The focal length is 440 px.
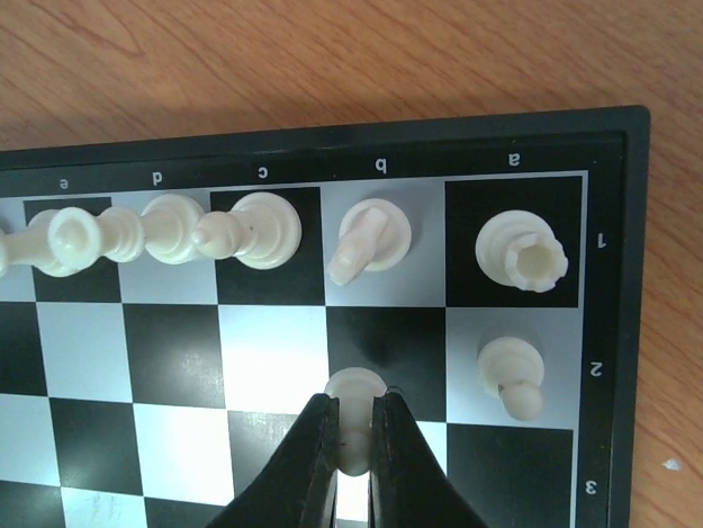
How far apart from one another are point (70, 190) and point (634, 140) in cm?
15.1

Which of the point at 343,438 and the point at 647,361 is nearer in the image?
the point at 343,438

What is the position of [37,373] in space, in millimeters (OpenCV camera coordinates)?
(-101, 35, 142)

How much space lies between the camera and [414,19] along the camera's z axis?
0.391 ft

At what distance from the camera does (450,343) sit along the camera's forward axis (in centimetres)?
11.3

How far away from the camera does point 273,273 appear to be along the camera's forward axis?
0.120 m

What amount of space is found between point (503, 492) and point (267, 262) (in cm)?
8.7

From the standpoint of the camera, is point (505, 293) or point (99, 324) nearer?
point (505, 293)

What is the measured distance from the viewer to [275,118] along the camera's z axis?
131 mm

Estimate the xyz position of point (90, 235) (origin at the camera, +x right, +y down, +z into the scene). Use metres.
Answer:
(-0.051, -0.006, 0.086)

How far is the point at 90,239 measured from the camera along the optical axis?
86 millimetres

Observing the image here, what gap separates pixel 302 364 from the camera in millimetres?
122

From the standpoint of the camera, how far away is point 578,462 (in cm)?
11.1

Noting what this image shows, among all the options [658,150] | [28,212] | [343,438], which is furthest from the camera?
[28,212]

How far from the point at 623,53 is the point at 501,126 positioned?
0.132 ft

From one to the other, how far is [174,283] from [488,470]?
0.330 feet

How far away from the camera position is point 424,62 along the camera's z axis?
0.120 meters
